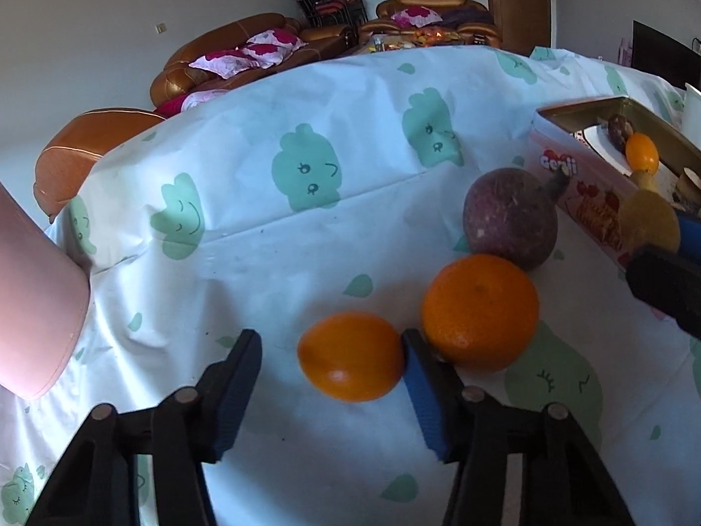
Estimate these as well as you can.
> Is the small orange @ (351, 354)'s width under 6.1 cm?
Yes.
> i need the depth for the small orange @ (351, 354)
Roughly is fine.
~10 cm.
